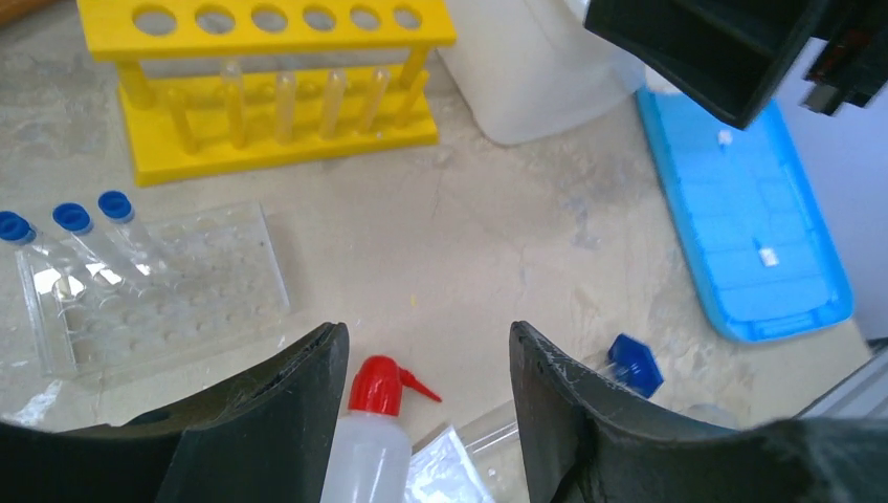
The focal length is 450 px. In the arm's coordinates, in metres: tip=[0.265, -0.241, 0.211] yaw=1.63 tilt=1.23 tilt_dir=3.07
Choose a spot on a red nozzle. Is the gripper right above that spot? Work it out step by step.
Red nozzle: at (380, 379)
Where the gripper would land: (342, 381)
Error right in the image ~ 0.019 m
Error up in the image ~ -0.002 m
Image right, in the arm's axes = (cos(yaw), sin(yaw)) = (cos(1.63), sin(1.63)) = (-0.059, 0.998)
Image up, in the arm's axes = (-sin(yaw), cos(yaw)) = (-0.998, -0.059)
Move = error right * image right + error up * image up = 0.019 * (-0.059, 0.998) + (-0.002) * (-0.998, -0.059) = (0.001, 0.019) m
New position = tip + move = (0.265, -0.241) + (0.001, 0.019) = (0.266, -0.222) m
Length of the move = sqrt(0.001**2 + 0.019**2) = 0.019 m
Lined up (within 0.02 m)? 0.019 < 0.02, so yes
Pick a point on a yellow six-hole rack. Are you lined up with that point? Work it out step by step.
Yellow six-hole rack: at (214, 125)
Where the gripper would land: (342, 381)
Error right in the image ~ -0.112 m
Error up in the image ~ 0.175 m
Image right, in the arm's axes = (cos(yaw), sin(yaw)) = (cos(1.63), sin(1.63)) = (-0.059, 0.998)
Image up, in the arm's axes = (-sin(yaw), cos(yaw)) = (-0.998, -0.059)
Move = error right * image right + error up * image up = -0.112 * (-0.059, 0.998) + 0.175 * (-0.998, -0.059) = (-0.168, -0.122) m
New position = tip + move = (0.265, -0.241) + (-0.168, -0.122) = (0.097, -0.363) m
Length of the move = sqrt((-0.168)**2 + (-0.122)**2) = 0.208 m
Lined up (within 0.02 m)? 0.208 >= 0.02, so no
